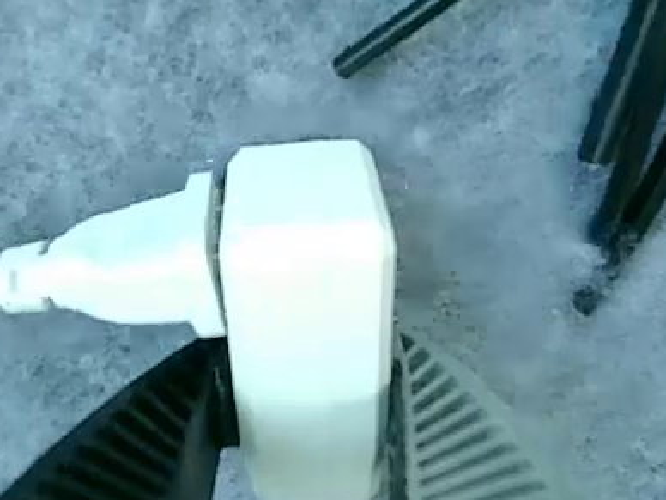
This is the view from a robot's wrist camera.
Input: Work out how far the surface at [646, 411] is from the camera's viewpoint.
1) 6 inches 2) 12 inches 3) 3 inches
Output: 1)
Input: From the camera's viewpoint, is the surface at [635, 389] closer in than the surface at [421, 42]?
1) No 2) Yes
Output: 1)
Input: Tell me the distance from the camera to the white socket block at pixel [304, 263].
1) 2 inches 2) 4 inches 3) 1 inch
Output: 2)
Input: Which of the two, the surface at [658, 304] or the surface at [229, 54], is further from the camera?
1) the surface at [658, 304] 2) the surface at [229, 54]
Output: 1)
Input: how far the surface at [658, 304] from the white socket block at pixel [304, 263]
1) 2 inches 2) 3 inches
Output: 2)
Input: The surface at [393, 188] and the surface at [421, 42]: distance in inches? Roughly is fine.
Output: 1 inch.
